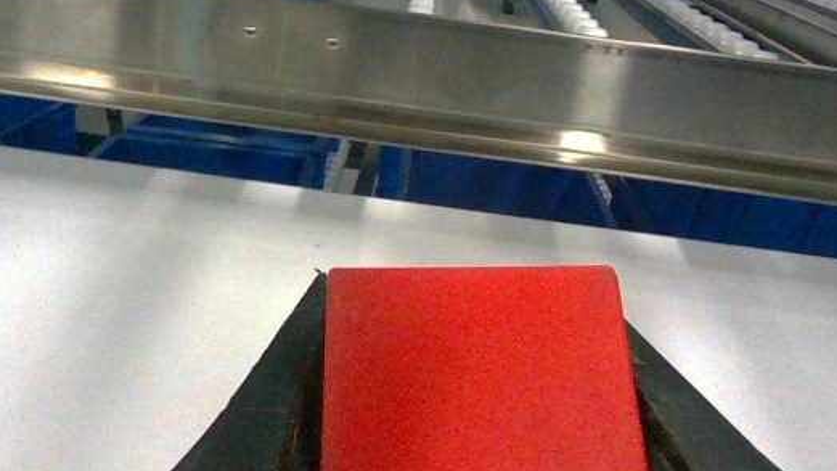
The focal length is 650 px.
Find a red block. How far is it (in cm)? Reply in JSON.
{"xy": [482, 405], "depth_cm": 6.9}
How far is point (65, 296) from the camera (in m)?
0.436
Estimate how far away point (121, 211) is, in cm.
51.1
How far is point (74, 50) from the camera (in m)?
0.458
